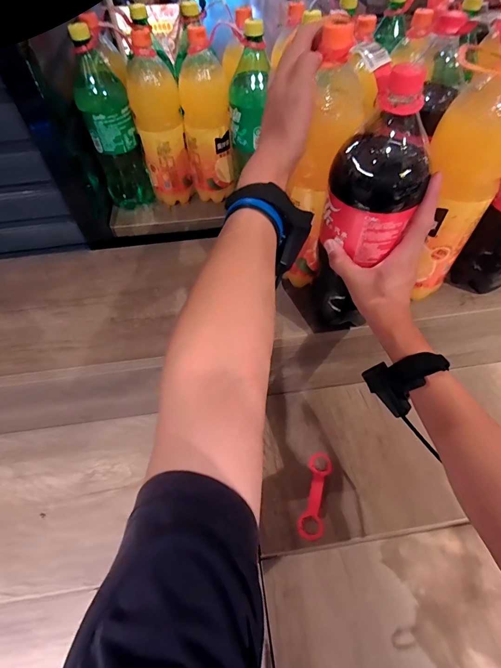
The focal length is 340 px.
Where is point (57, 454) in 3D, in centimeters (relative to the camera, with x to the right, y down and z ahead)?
(-35.5, 22.1, 62.6)

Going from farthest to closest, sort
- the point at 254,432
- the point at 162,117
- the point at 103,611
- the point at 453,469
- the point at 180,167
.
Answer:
the point at 180,167
the point at 162,117
the point at 453,469
the point at 254,432
the point at 103,611

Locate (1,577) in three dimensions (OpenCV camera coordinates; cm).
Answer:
(-37.8, 36.9, 51.5)

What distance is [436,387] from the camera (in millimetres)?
373

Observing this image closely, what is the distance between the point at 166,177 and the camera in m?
0.673

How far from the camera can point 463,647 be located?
2.032ft

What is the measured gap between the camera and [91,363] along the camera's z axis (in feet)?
1.681

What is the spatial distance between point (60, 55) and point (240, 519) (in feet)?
2.714

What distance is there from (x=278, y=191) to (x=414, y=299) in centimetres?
33.6

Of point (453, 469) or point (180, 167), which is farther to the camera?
point (180, 167)

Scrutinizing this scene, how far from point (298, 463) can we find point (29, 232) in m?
0.657

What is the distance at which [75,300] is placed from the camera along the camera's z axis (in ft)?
1.928

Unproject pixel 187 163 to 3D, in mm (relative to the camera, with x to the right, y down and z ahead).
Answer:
(-126, -340, 679)

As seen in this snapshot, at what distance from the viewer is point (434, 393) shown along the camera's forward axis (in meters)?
0.372

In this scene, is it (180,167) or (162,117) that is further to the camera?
(180,167)

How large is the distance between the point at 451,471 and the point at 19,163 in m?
0.738

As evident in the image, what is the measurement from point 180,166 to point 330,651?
3.130 ft

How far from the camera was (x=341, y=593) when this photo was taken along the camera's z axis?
666mm

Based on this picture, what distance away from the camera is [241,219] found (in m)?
0.317

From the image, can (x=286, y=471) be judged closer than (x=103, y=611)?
No

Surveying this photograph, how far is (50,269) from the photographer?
639mm

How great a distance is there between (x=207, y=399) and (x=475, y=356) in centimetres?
67.4

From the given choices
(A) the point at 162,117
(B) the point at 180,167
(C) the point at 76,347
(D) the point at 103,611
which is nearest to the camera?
(D) the point at 103,611
